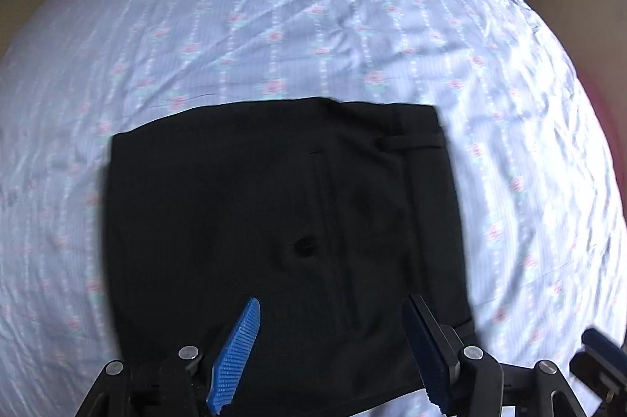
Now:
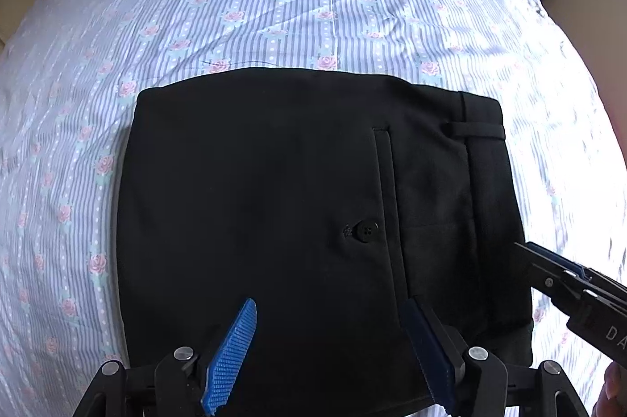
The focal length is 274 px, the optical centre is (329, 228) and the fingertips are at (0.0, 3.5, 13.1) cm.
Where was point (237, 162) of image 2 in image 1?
[191, 193]
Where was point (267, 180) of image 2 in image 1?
[215, 207]
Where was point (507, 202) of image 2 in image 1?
[445, 209]
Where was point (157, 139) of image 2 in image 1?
[128, 177]
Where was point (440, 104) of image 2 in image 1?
[373, 119]
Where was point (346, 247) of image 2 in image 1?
[288, 263]
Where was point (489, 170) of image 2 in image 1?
[425, 180]
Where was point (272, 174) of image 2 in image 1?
[219, 201]
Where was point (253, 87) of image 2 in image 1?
[201, 125]
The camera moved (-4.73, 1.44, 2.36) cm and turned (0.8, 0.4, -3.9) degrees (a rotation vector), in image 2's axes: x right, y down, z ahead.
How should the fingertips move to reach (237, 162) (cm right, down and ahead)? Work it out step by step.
Same point in image 1: (191, 193)
Lens distortion: too large to triangulate
Depth by eye ≈ 18.1 cm
Right of the camera ≈ -6.5 cm
Down from the camera ≈ -4.7 cm
Offset = (right, down, depth) - fingertips = (-6.5, -4.7, 18.1) - (0.0, 3.5, 13.1) = (-6.5, -8.2, 5.0) cm
Would the fingertips close on that exact spot? no
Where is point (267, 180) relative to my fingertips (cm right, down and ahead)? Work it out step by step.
Same point in image 1: (215, 207)
Lens distortion: too large to triangulate
Depth by eye ≈ 18.2 cm
Right of the camera ≈ -4.3 cm
Down from the camera ≈ -3.3 cm
Offset = (right, down, depth) - fingertips = (-4.3, -3.3, 18.2) - (0.0, 3.5, 13.1) = (-4.3, -6.8, 5.1) cm
Would the fingertips close on that exact spot? no
